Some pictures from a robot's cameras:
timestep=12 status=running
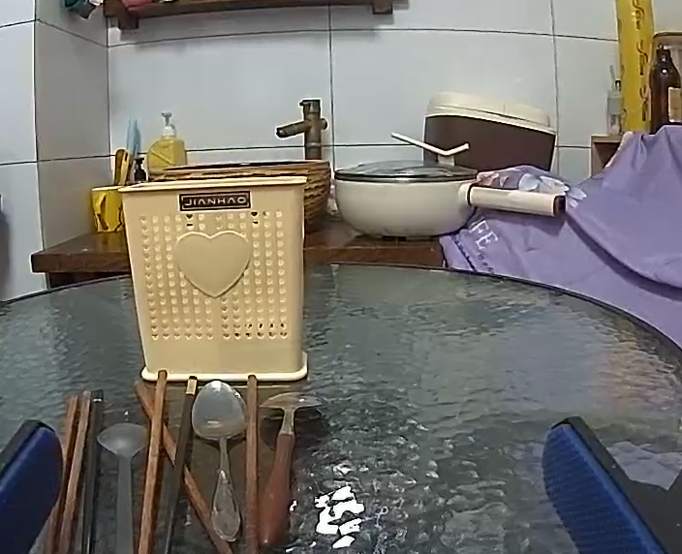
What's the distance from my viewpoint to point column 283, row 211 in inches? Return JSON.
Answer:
{"result_in": 17.1}
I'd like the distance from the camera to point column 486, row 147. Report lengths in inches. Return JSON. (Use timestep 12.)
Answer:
{"result_in": 48.5}
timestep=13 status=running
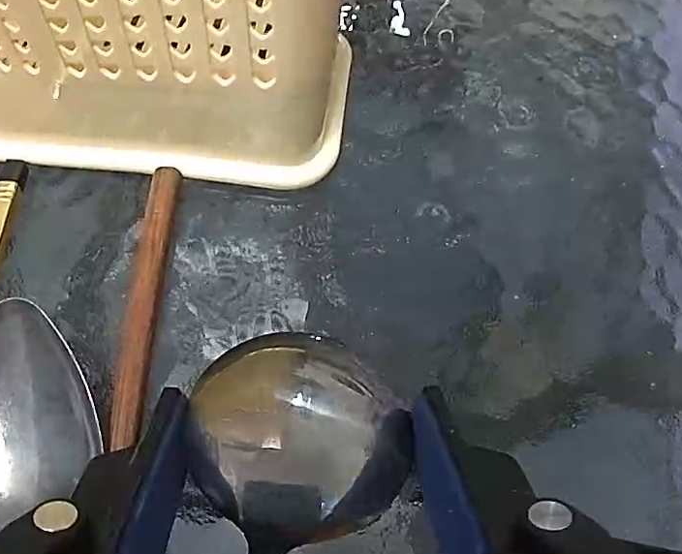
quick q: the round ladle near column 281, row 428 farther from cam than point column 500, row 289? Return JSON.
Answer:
{"result": false}
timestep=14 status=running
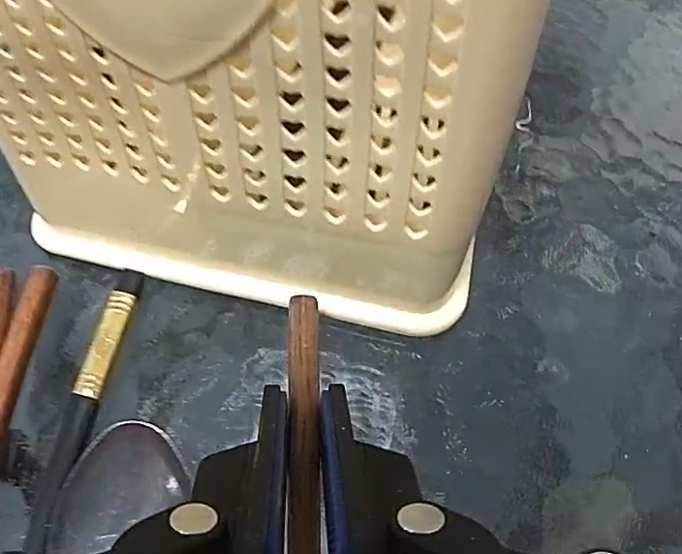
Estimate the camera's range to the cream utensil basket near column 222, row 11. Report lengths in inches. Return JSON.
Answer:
{"result_in": 3.6}
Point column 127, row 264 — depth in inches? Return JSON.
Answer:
{"result_in": 6.4}
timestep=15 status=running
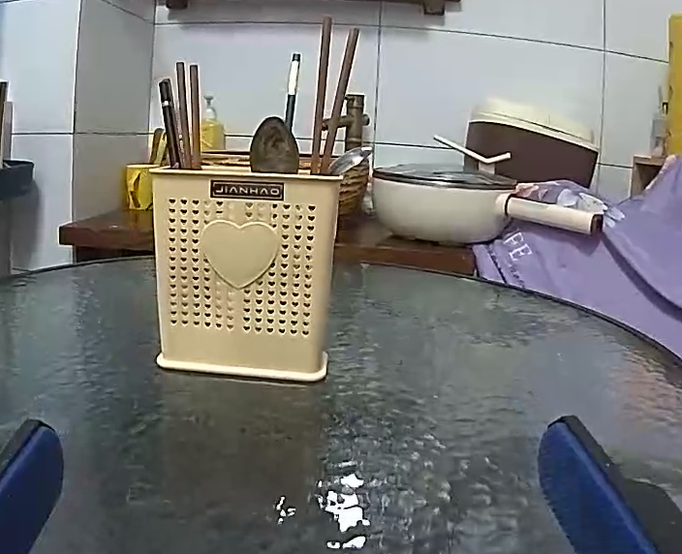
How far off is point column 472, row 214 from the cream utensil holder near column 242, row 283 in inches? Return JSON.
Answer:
{"result_in": 27.0}
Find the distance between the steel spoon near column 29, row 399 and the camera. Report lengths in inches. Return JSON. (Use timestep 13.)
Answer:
{"result_in": 4.2}
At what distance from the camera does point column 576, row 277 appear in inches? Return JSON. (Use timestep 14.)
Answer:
{"result_in": 6.7}
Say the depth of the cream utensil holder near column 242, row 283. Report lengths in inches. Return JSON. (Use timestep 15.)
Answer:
{"result_in": 17.1}
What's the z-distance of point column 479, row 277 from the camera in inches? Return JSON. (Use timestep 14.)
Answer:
{"result_in": 6.7}
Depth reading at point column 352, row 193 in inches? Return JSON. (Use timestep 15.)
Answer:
{"result_in": 46.3}
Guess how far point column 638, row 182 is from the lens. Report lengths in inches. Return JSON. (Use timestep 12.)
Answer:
{"result_in": 44.1}
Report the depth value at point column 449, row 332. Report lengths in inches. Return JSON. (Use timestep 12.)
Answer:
{"result_in": 23.0}
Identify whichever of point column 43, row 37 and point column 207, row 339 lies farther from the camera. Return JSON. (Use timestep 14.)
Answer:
{"result": "point column 207, row 339"}
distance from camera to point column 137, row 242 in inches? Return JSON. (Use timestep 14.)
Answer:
{"result_in": 6.2}
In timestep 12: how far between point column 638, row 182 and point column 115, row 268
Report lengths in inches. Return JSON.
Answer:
{"result_in": 41.8}
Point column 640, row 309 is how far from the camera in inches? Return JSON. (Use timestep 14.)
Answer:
{"result_in": 6.5}
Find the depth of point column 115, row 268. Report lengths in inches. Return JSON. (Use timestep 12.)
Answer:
{"result_in": 42.3}
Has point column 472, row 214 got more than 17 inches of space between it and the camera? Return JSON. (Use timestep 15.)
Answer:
{"result": true}
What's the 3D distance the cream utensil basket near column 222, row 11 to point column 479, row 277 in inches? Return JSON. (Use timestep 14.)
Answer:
{"result_in": 4.2}
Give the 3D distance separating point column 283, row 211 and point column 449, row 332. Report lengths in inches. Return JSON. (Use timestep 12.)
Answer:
{"result_in": 9.3}
